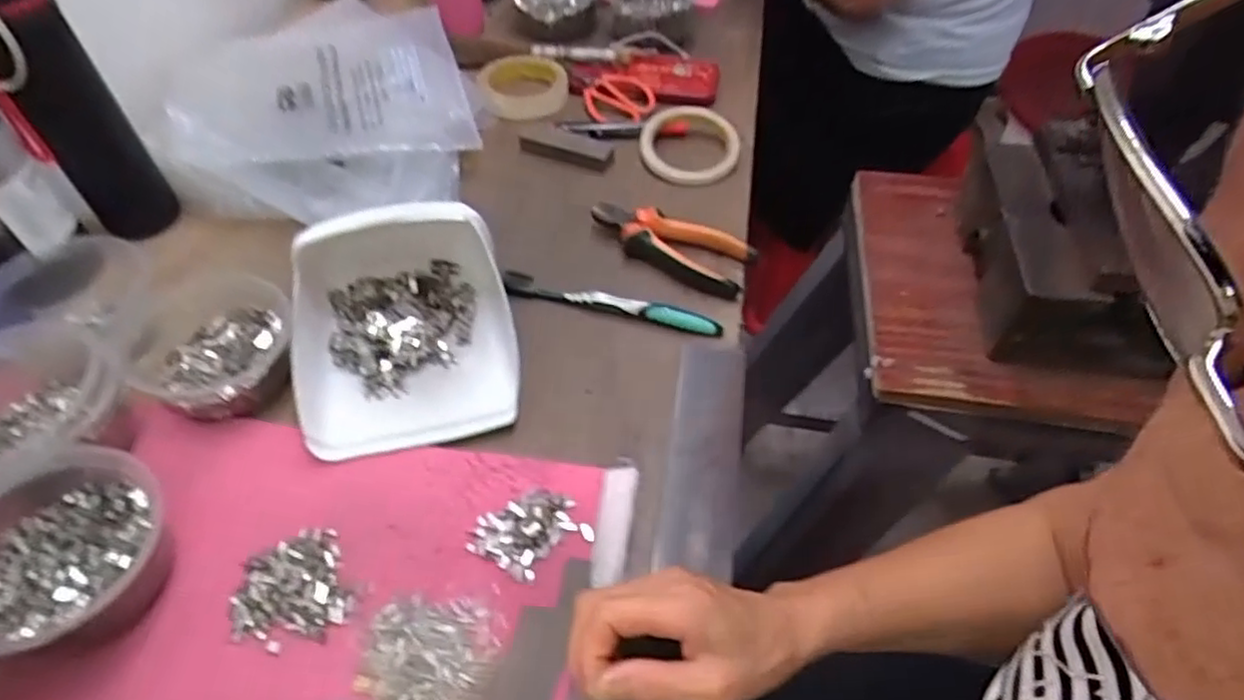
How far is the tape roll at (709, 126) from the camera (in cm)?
70.6
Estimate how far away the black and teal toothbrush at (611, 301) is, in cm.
57.0
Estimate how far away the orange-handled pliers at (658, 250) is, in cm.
61.0
